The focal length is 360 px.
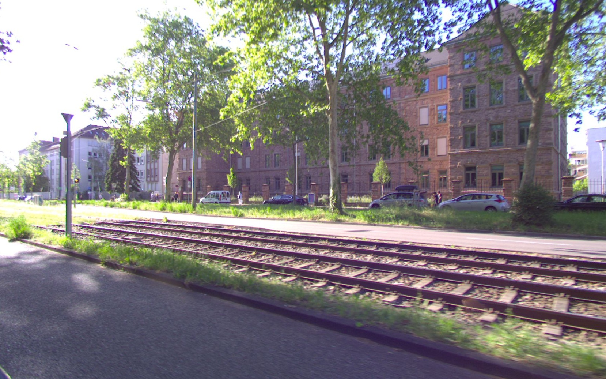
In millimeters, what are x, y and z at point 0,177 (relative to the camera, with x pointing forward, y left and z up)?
(54276, 47425, 1807)

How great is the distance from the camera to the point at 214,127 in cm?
3812

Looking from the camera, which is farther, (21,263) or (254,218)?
(254,218)

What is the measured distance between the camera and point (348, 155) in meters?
25.2

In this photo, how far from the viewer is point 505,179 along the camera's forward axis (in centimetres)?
3501

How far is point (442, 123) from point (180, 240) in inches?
1549

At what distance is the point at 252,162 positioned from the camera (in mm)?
63072

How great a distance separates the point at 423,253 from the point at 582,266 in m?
3.17

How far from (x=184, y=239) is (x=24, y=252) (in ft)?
13.8

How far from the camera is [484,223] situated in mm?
16795

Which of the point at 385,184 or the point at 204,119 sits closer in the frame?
the point at 204,119

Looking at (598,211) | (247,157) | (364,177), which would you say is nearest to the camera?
(598,211)

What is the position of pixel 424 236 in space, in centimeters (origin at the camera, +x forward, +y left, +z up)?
(1366, -442, -166)

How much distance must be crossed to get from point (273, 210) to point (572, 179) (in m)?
21.9

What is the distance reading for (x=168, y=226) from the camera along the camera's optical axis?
57.3 ft

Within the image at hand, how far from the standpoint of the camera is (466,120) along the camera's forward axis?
37.0 metres

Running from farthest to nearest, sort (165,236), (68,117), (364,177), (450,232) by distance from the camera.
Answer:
(364,177) > (450,232) > (165,236) > (68,117)

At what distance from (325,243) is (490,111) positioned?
30831 mm

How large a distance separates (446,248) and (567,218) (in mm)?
10879

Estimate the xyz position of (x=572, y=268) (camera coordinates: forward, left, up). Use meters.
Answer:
(7.87, -5.54, -1.58)

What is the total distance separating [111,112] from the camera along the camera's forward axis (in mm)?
49285

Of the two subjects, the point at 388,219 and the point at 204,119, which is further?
the point at 204,119

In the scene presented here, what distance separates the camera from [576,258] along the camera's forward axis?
806 centimetres
